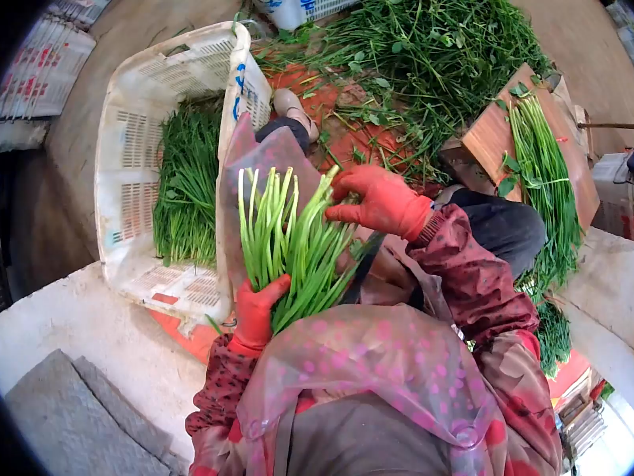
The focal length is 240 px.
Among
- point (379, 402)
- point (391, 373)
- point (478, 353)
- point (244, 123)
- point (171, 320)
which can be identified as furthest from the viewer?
point (171, 320)

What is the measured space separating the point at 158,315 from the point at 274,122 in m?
0.928

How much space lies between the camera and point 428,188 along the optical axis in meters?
0.731

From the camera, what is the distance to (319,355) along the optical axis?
22.1 centimetres

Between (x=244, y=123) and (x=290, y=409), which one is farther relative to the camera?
(x=244, y=123)

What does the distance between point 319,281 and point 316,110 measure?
0.595m

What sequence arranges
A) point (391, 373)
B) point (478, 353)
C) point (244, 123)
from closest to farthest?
point (391, 373) → point (478, 353) → point (244, 123)

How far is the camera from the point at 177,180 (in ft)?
2.243

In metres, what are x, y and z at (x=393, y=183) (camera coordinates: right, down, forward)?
(0.094, -0.069, 0.288)

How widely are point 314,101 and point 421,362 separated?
0.756 metres

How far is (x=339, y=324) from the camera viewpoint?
284 mm

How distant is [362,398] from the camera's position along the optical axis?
18.9 cm

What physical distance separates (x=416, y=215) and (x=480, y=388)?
0.209 metres

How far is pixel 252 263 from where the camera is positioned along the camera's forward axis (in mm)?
323

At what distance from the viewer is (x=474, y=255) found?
9.76 inches

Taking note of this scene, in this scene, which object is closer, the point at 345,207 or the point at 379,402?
the point at 379,402

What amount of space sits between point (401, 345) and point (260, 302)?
0.620 ft

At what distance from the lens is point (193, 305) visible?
1.755ft

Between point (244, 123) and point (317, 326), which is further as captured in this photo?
point (244, 123)

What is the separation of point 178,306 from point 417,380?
559 millimetres

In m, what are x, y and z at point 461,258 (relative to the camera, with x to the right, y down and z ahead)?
(0.171, 0.024, 0.251)

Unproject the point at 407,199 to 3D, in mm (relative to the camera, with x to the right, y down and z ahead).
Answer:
(109, -47, 280)

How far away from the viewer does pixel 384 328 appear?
0.872ft
